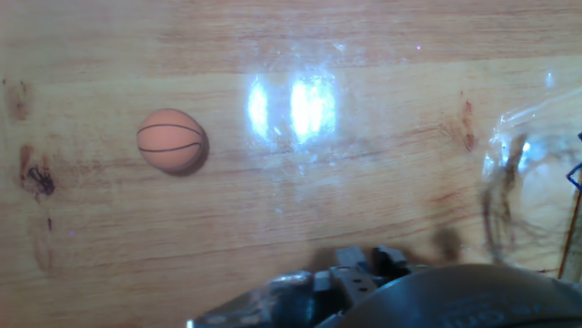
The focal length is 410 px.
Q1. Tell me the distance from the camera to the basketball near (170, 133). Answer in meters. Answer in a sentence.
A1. The range from the camera to the basketball near (170, 133) is 0.374 m.

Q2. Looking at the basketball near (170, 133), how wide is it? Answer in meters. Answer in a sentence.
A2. To fit around the basketball near (170, 133), the fingers should spread 0.059 m.

